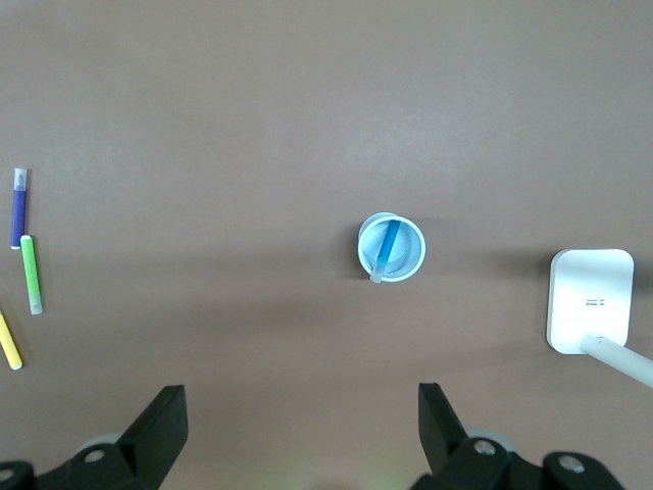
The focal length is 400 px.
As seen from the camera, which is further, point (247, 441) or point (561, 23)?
point (247, 441)

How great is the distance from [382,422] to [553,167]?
1.623 feet

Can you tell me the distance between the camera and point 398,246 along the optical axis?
2.032 feet

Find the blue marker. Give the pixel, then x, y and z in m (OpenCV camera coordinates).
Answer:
(388, 246), at (0.088, 0.000, 0.588)

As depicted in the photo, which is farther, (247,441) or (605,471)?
(247,441)

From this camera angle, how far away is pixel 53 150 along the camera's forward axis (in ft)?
2.05

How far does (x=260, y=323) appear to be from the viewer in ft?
2.14

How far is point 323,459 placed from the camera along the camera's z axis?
2.243 feet

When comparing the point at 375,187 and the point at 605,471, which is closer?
the point at 605,471

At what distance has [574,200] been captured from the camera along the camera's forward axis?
23.84 inches

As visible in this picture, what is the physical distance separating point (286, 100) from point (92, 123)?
1.017 ft

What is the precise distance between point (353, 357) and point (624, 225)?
47.5 cm

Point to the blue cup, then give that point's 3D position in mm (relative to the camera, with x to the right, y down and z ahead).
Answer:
(413,252), at (121, 9, 562)

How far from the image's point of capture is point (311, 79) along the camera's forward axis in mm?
596

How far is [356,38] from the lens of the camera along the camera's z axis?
0.59 m

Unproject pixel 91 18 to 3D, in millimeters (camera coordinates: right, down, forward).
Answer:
(-363, -348, 597)

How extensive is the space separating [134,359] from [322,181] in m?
0.44

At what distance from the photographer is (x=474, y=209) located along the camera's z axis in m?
0.61

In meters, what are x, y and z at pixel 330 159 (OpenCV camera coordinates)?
(0.002, -0.134, 0.612)
